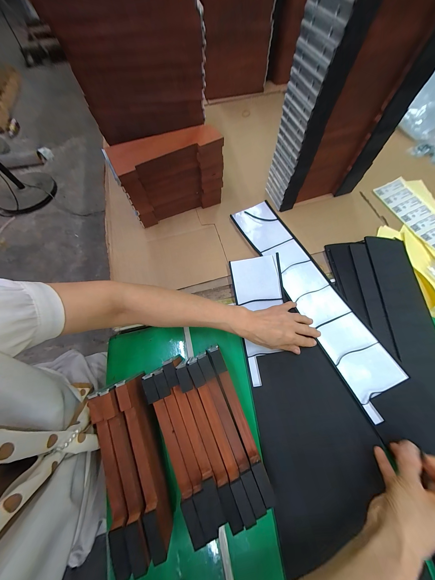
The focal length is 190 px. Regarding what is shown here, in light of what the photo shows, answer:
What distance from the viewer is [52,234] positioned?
4.303 ft

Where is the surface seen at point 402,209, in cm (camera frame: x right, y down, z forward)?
(45.5, -19.7, 46.4)

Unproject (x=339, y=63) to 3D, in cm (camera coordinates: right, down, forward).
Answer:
(15.8, -29.3, 24.5)

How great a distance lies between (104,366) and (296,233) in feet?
1.932

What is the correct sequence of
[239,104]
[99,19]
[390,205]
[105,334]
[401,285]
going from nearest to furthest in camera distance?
[99,19]
[401,285]
[390,205]
[239,104]
[105,334]

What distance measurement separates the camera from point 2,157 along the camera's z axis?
164.8cm

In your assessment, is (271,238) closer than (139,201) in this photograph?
No

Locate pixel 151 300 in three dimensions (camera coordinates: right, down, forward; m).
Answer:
(-0.092, 0.015, 0.262)

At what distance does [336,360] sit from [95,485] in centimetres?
50.1

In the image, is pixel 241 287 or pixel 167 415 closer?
pixel 167 415

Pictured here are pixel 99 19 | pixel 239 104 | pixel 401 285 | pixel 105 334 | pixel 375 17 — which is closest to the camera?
pixel 375 17

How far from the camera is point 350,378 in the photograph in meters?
0.324

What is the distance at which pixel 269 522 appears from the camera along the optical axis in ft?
0.899

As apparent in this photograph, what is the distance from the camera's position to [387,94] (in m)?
0.314

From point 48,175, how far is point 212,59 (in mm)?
1664

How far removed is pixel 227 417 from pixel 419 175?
0.759 meters

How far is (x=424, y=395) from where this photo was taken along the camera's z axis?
305 mm

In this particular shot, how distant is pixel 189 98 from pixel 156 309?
0.365m

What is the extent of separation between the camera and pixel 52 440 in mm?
199

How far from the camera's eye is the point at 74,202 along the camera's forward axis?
1.375 metres

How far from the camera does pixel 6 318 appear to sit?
163 mm

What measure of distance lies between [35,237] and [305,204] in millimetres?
1729

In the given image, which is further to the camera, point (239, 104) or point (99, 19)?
point (239, 104)
